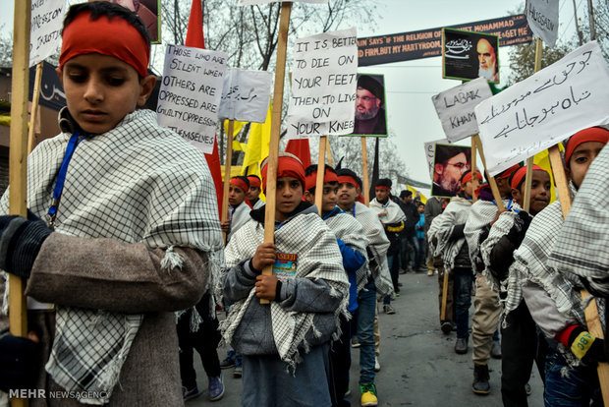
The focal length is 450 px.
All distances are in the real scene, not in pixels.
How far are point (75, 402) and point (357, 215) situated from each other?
404 cm

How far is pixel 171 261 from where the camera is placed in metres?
1.16

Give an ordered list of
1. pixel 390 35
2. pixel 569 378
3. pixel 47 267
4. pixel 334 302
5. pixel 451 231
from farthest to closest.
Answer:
pixel 390 35, pixel 451 231, pixel 334 302, pixel 569 378, pixel 47 267

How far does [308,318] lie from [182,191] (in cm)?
152

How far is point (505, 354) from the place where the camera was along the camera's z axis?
2955 mm

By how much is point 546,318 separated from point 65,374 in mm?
2104

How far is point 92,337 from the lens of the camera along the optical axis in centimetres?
114

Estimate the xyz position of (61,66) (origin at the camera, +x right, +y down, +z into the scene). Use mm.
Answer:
(-713, -402, 1318)

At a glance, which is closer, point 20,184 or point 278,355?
point 20,184

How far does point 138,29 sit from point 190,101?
2891 mm

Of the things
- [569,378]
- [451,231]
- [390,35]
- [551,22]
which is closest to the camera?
[569,378]

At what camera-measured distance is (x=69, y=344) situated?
3.67 ft

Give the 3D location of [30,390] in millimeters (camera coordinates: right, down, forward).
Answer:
(-695, 475, 1142)

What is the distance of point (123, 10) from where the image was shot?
52.9 inches

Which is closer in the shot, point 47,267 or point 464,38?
point 47,267

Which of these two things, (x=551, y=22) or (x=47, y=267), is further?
(x=551, y=22)

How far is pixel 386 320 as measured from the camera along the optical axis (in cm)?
742

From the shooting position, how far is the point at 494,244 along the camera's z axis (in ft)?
10.1

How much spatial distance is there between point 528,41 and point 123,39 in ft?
46.1

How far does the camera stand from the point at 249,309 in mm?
2615

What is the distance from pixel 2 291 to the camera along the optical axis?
3.97ft

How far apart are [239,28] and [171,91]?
14.6 meters

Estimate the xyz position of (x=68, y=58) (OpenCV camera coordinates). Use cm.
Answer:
(-67, -41, 127)
